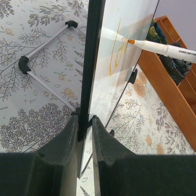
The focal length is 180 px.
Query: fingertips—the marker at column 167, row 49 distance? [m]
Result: 0.094m.
